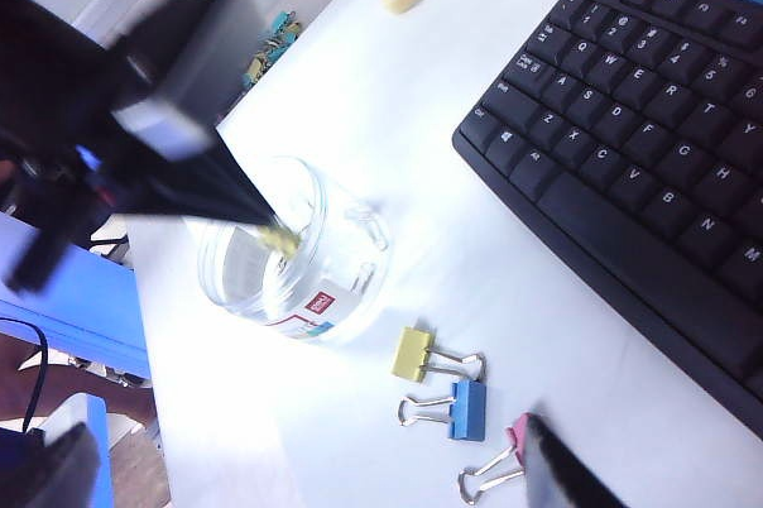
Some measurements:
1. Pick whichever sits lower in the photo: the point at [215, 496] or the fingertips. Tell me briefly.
The point at [215, 496] is lower in the photo.
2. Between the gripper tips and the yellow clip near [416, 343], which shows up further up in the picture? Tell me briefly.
In the picture, the yellow clip near [416, 343] appears further up.
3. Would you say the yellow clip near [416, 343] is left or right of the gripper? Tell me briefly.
It's right for the yellow clip near [416, 343].
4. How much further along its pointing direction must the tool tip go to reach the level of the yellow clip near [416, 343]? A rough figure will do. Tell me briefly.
159 millimeters from the fingertips.
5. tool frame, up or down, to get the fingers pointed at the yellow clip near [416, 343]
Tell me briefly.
Shift down.
